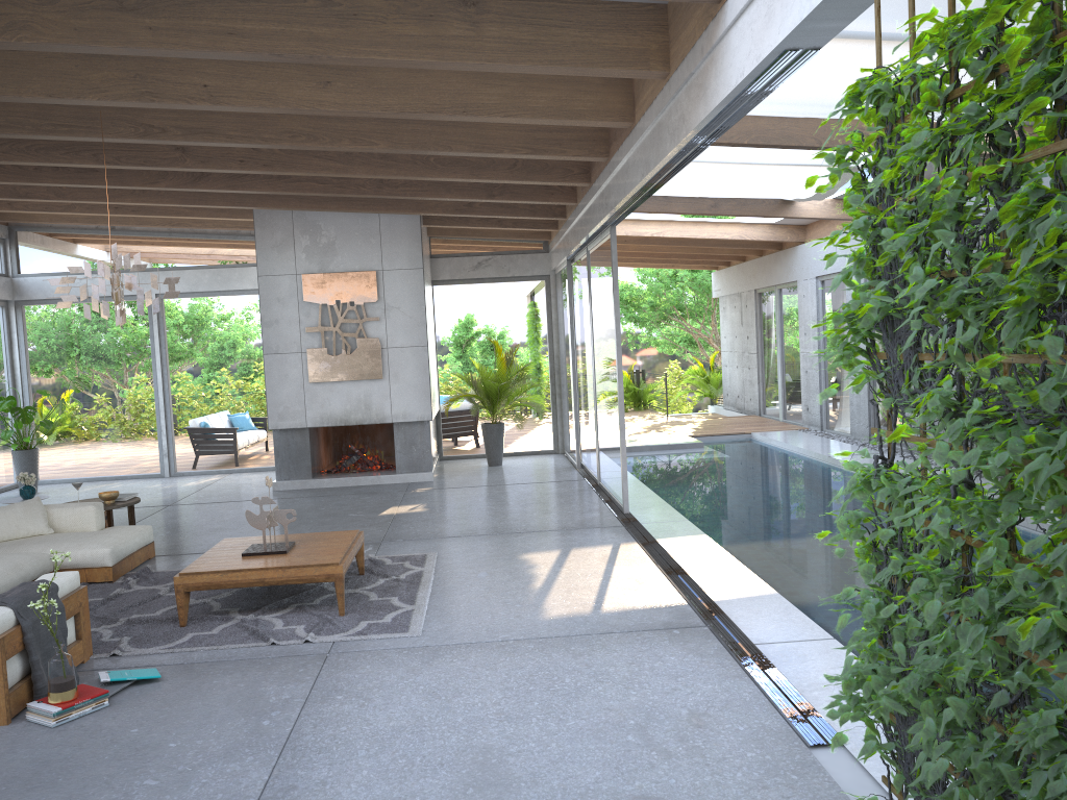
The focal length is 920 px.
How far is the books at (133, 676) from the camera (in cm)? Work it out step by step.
Edges: (99, 677), (159, 673)
Physical size ≈ 32.1 cm
Size in the image = √((159 − 99)² + (677 − 673)²) = 60 px
Distance = focal length × physical size / size in the image = 920 × 32.1 / 60 = 492.2 cm
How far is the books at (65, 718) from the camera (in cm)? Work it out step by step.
Edges: (25, 715), (109, 704)
Physical size ≈ 40.6 cm
Size in the image = √((109 − 25)² + (715 − 704)²) = 85 px
Distance = focal length × physical size / size in the image = 920 × 40.6 / 85 = 439.4 cm
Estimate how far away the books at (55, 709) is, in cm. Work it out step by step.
Edges: (26, 708), (108, 691)
Physical size ≈ 40.4 cm
Size in the image = √((108 − 26)² + (708 − 691)²) = 84 px
Distance = focal length × physical size / size in the image = 920 × 40.4 / 84 = 442.5 cm
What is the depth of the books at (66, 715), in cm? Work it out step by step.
Edges: (25, 710), (108, 705)
Physical size ≈ 39.9 cm
Size in the image = √((108 − 25)² + (710 − 705)²) = 83 px
Distance = focal length × physical size / size in the image = 920 × 39.9 / 83 = 442.3 cm
